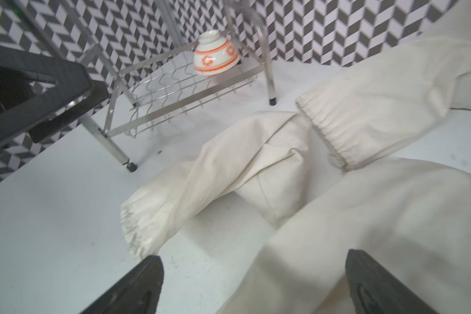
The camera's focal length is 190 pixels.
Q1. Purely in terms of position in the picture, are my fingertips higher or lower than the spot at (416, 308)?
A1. Higher.

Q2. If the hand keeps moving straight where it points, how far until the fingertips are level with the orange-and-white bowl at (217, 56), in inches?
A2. Approx. 16.4 inches.

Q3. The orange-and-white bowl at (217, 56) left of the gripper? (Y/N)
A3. Y.

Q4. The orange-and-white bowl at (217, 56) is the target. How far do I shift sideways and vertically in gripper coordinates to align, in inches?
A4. Left: 2.1 inches and up: 2.8 inches.

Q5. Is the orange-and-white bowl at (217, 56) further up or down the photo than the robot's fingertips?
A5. Up.

